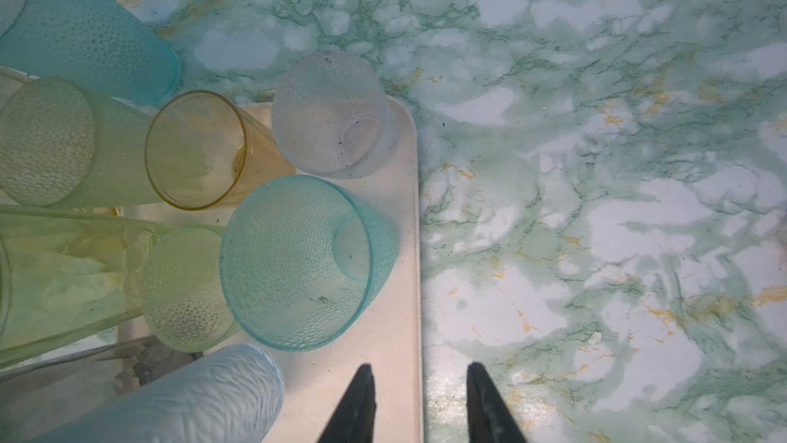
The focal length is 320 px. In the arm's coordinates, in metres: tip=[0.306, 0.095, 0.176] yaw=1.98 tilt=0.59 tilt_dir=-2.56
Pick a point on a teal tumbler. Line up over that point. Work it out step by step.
Teal tumbler: pixel (334, 253)
Spot straight below the gripper: (438, 288)
Error right in the picture ≈ -0.085 m
Error up in the picture ≈ 0.027 m
Picture right, in the arm's axes = (cos(yaw), sin(yaw)) = (cos(1.98), sin(1.98)) = (-0.398, 0.917)
Picture up, in the arm's axes = (-sin(yaw), cos(yaw)) = (-0.917, -0.398)
Move = error right × picture right + error up × picture up = -0.085 × (-0.398, 0.917) + 0.027 × (-0.917, -0.398) = (0.009, -0.089) m
Goal = tip + move = (0.306, 0.095) + (0.009, -0.089) = (0.315, 0.006) m
Distance to move = √(0.009² + (-0.089)²) = 0.089 m
Lined up already (within 0.02 m)? 0.089 ≥ 0.02, so no
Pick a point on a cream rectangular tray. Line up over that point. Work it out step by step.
Cream rectangular tray: pixel (382, 340)
Spot straight below the gripper: (438, 288)
Error right in the picture ≈ -0.046 m
Error up in the picture ≈ -0.039 m
Picture right, in the arm's axes = (cos(yaw), sin(yaw)) = (cos(1.98), sin(1.98)) = (-0.398, 0.917)
Picture up, in the arm's axes = (-sin(yaw), cos(yaw)) = (-0.917, -0.398)
Move = error right × picture right + error up × picture up = -0.046 × (-0.398, 0.917) + (-0.039) × (-0.917, -0.398) = (0.054, -0.027) m
Goal = tip + move = (0.306, 0.095) + (0.054, -0.027) = (0.360, 0.068) m
Distance to move = √(0.054² + (-0.027)²) = 0.060 m
Lined up already (within 0.02 m)? 0.060 ≥ 0.02, so no
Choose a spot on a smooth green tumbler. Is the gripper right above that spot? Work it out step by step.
Smooth green tumbler: pixel (69, 271)
Spot straight below the gripper: (438, 288)
Error right in the picture ≈ -0.197 m
Error up in the picture ≈ 0.023 m
Picture right, in the arm's axes = (cos(yaw), sin(yaw)) = (cos(1.98), sin(1.98)) = (-0.398, 0.917)
Picture up, in the arm's axes = (-sin(yaw), cos(yaw)) = (-0.917, -0.398)
Move = error right × picture right + error up × picture up = -0.197 × (-0.398, 0.917) + 0.023 × (-0.917, -0.398) = (0.057, -0.190) m
Goal = tip + move = (0.306, 0.095) + (0.057, -0.190) = (0.363, -0.095) m
Distance to move = √(0.057² + (-0.190)²) = 0.198 m
Lined up (within 0.02 m)? 0.198 ≥ 0.02, so no
